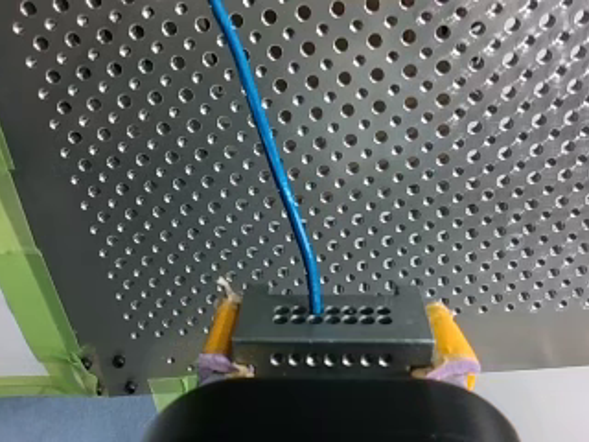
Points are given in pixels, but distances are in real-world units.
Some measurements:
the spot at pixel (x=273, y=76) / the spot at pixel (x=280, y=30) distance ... 28 mm
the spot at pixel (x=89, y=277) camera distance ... 434 mm
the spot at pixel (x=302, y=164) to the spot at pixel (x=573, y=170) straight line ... 181 mm
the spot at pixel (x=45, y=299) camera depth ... 448 mm
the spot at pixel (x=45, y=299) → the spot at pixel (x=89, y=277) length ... 45 mm
